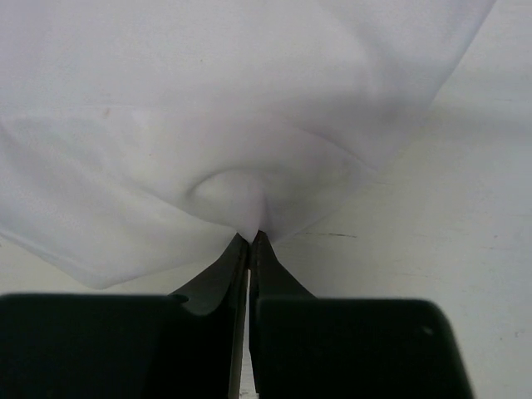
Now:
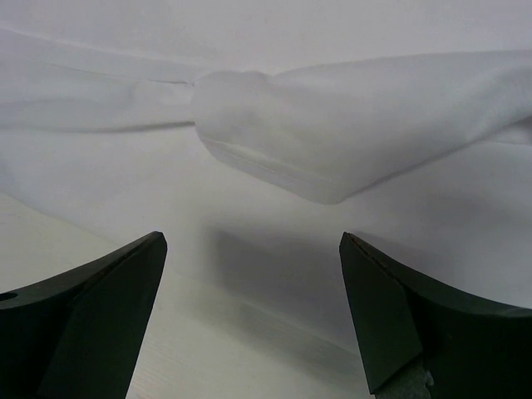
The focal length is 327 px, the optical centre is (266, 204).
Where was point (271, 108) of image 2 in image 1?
out of view
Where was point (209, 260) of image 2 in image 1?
out of view
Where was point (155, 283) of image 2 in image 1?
on the gripper
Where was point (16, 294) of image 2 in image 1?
on the gripper
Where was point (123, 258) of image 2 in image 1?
on the gripper
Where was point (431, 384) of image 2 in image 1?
on the gripper
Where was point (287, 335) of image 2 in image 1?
out of view
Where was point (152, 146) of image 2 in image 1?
out of view
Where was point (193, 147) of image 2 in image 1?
out of view
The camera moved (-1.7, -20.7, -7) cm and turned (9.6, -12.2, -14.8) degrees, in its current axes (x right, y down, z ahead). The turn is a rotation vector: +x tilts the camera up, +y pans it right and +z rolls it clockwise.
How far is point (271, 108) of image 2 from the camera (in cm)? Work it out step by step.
Match in image 1: out of view, so can't triangulate
Depth by eye ≈ 16.8 cm
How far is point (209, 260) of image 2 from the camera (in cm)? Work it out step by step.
Match in image 1: out of view, so can't triangulate
Depth by eye ≈ 19.9 cm
